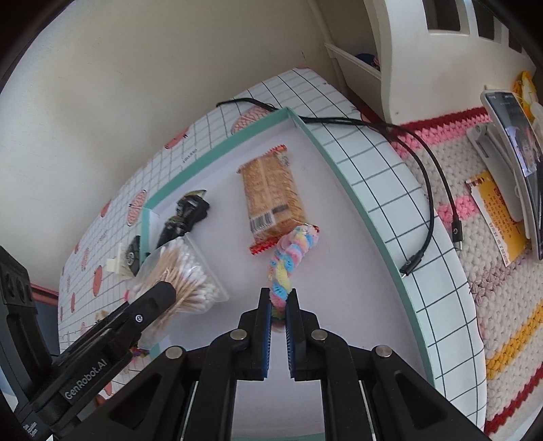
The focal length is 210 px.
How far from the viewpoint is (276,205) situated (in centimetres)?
16.1

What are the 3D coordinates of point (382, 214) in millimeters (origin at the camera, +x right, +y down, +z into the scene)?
(86, -18, 151)

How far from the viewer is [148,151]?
16.26 inches

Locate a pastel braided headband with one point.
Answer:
(288, 261)

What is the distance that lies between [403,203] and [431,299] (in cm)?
8.0

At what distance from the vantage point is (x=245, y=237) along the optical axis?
0.613ft

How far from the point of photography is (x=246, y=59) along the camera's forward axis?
0.284 metres

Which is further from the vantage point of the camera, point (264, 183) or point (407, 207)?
point (264, 183)

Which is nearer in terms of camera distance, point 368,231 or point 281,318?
point 281,318

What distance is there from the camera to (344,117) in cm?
18.9

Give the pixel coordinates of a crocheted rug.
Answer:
(502, 271)

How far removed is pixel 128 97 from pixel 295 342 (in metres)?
0.503

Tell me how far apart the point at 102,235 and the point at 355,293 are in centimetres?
50.1

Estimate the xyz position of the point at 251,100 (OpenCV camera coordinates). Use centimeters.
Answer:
(-3.5, -20.6, 26.3)

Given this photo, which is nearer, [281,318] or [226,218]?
[281,318]

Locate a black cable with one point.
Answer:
(430, 200)

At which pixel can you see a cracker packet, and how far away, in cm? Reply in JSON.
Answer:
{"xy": [269, 196], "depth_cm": 16.7}

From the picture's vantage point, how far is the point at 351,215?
152 mm

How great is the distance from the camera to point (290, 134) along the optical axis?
20.9 centimetres

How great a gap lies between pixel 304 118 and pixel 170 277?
217 mm

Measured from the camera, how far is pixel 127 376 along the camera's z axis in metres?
0.194
